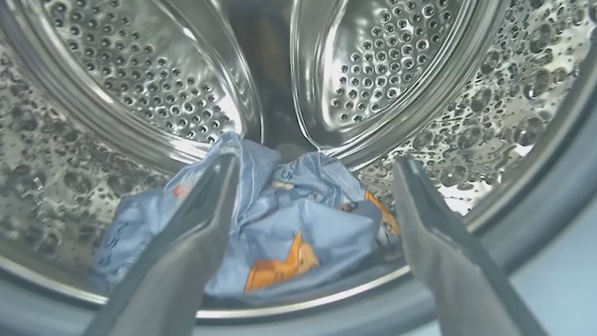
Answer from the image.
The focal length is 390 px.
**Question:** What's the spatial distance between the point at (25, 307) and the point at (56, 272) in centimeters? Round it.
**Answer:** ~3 centimeters.

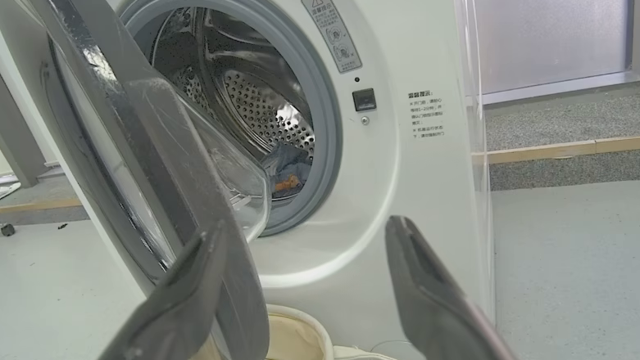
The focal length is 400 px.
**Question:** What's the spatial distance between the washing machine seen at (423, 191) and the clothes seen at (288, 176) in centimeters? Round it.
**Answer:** ~26 centimeters.

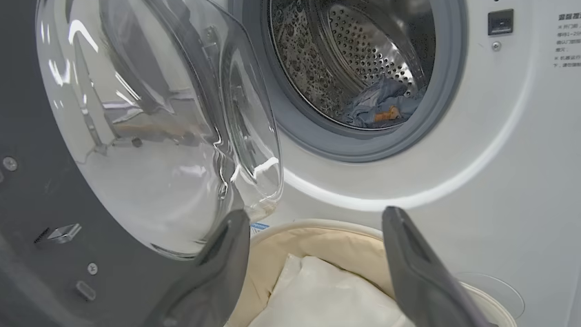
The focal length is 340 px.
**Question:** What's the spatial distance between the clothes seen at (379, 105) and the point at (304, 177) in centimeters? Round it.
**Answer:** ~18 centimeters.

